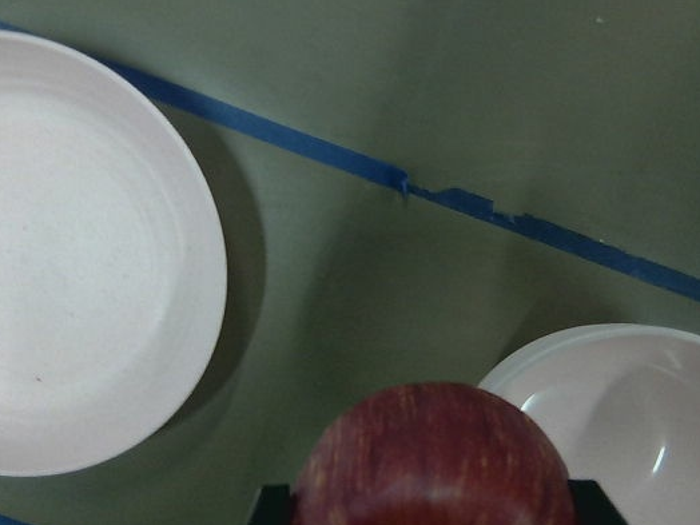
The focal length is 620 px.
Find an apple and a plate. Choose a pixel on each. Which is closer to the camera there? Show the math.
Apple: pixel (433, 498), depth ~ 13.2 cm
Plate: pixel (88, 258), depth ~ 29.5 cm
Depths: 13.2 < 29.5
Answer: apple
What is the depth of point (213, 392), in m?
0.311
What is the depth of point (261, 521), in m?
0.133
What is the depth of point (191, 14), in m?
0.277
